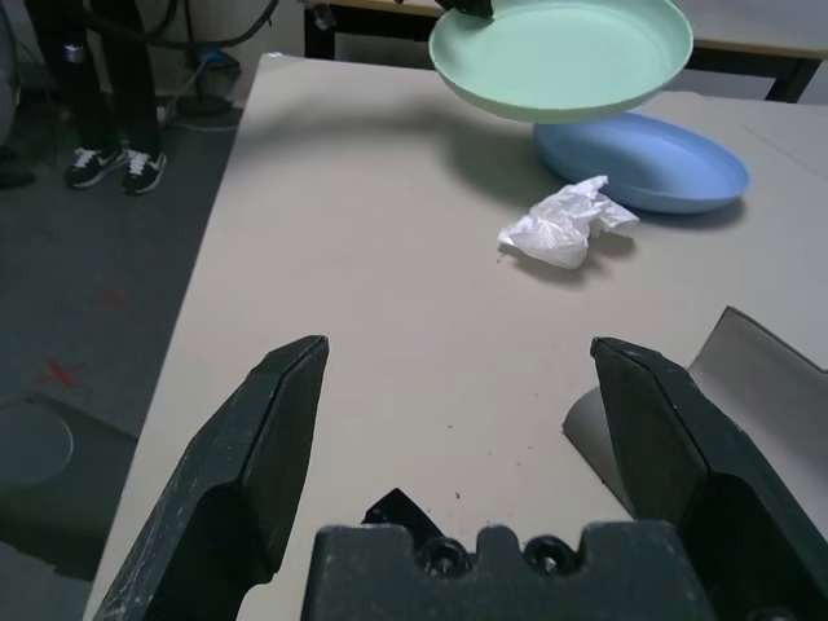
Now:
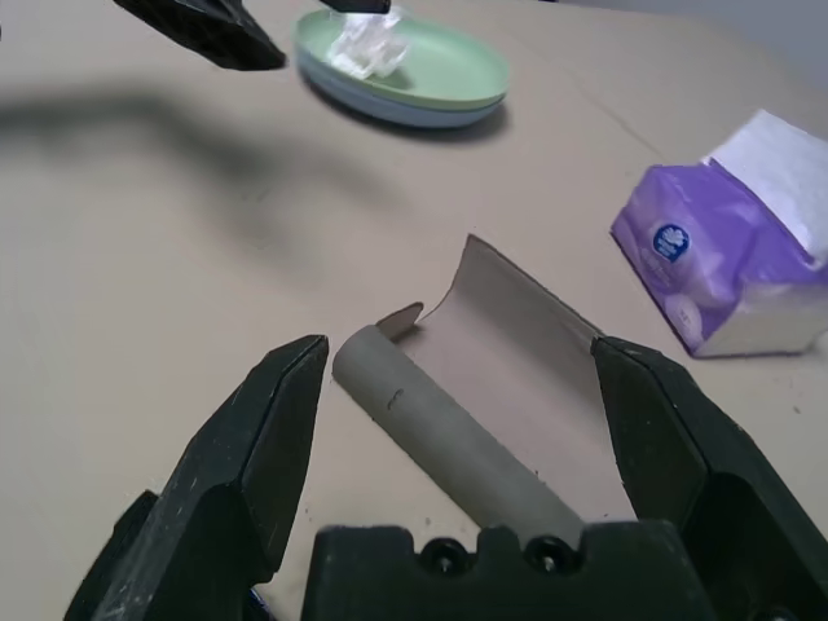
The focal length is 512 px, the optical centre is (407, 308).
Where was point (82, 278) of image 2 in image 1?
[351, 299]
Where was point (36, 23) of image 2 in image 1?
[337, 115]
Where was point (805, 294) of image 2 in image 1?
out of view
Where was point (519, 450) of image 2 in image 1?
hidden
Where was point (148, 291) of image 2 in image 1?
[401, 319]
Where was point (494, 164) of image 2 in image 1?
[735, 258]
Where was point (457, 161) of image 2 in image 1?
[693, 250]
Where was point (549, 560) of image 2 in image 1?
on the gripper
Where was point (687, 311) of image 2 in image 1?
out of view
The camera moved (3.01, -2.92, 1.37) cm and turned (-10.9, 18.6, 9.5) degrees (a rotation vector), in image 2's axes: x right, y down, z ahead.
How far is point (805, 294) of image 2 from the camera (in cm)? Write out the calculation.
In image 1: out of view, so can't triangulate
Depth by eye: about 28.6 cm
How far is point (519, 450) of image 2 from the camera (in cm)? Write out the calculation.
In image 1: hidden, so can't triangulate
Depth by eye: about 23.2 cm
